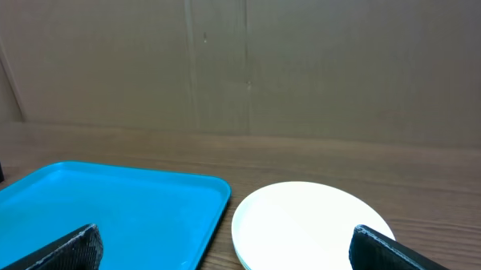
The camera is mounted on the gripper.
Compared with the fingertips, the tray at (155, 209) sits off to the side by 111mm to the left.
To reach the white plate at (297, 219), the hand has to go right.
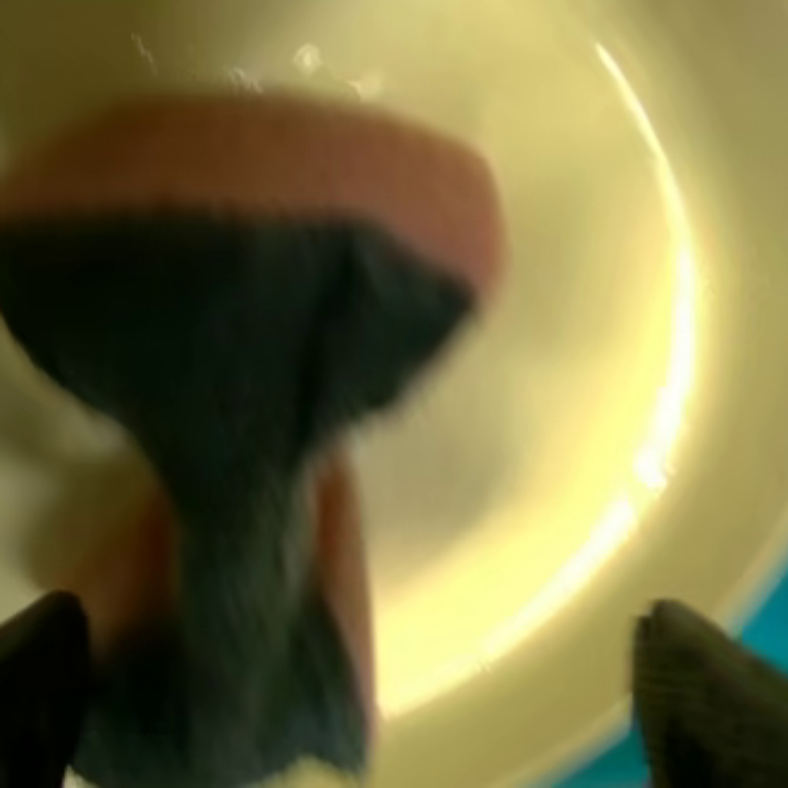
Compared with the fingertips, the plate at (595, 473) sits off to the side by 40mm to the right.
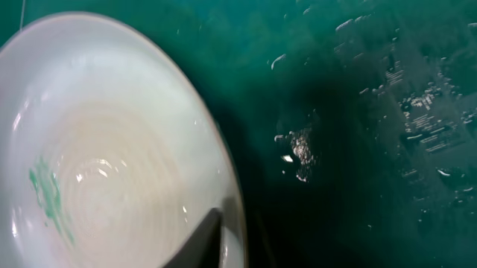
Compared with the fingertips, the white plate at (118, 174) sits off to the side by 60mm to the left.
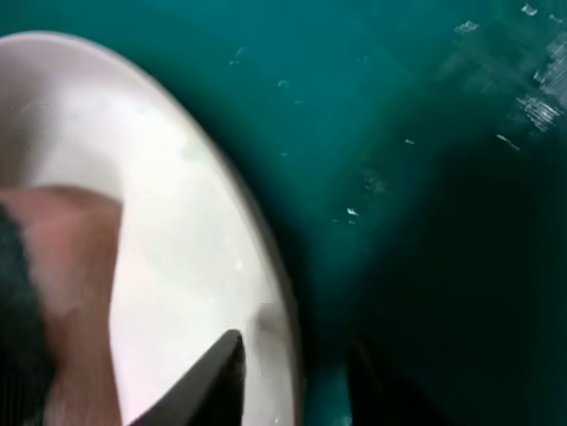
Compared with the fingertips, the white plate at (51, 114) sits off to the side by 85mm to the left.
